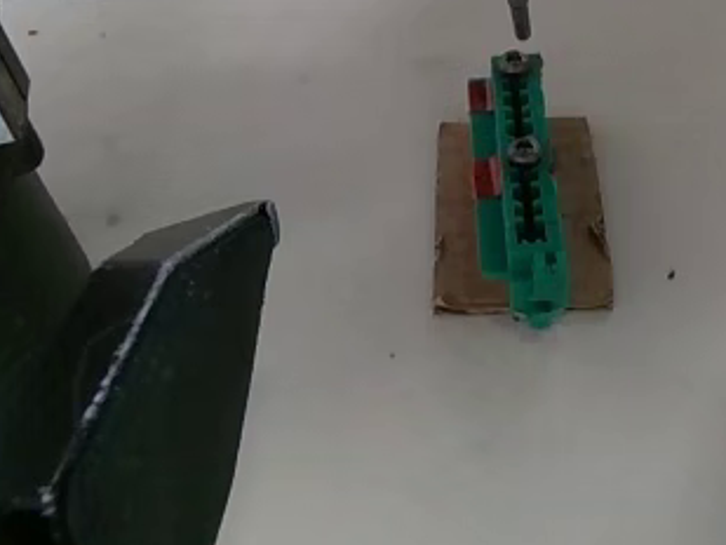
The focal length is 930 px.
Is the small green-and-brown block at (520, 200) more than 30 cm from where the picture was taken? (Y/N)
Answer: N
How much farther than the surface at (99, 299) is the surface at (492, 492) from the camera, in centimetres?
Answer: 5
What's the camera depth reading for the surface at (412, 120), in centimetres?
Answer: 17
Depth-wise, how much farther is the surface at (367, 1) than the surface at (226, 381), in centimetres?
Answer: 10
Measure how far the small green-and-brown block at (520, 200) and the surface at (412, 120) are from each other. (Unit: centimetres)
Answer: 4
